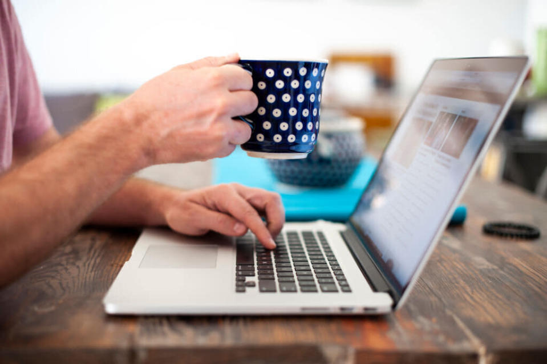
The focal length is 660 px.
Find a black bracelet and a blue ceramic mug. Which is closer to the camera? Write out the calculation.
Black bracelet: at (511, 230), depth ≈ 75.8 cm
Blue ceramic mug: at (284, 107), depth ≈ 59.3 cm
Comparison: 59.3 < 75.8
Answer: blue ceramic mug
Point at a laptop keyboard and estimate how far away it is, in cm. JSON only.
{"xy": [289, 265], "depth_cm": 61.5}
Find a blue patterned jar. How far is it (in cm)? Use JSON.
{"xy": [325, 157], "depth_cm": 89.4}
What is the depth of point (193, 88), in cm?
58.0
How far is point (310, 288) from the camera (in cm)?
56.3
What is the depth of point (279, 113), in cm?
59.5
